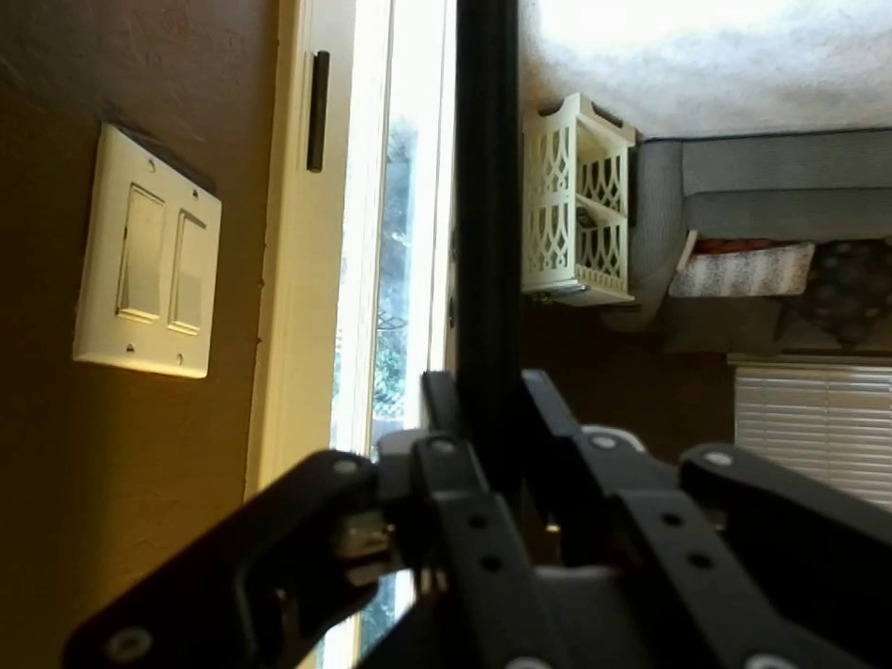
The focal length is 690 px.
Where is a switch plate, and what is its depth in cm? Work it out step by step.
Location: (150, 256)
Opposite edges: (138, 369), (164, 164)
Size in pixels = sqrt((164 - 138)^2 + (369 - 164)^2) = 207 px
Physical size ≈ 11.3 cm
Distance from the camera = focal length * physical size / size in pixels = 690 * 11.3 / 207 = 37.7 cm
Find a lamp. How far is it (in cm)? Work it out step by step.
Location: (488, 201)
Opposite edges: (455, 243), (520, 243)
Size in pixels = 520 - 455 = 65 px
Physical size ≈ 1.4 cm
Distance from the camera = focal length * physical size / size in pixels = 690 * 1.4 / 65 = 14.9 cm
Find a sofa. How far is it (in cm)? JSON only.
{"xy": [808, 162], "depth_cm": 277.1}
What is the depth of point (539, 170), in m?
2.810
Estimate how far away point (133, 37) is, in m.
0.349
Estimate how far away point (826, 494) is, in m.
0.110
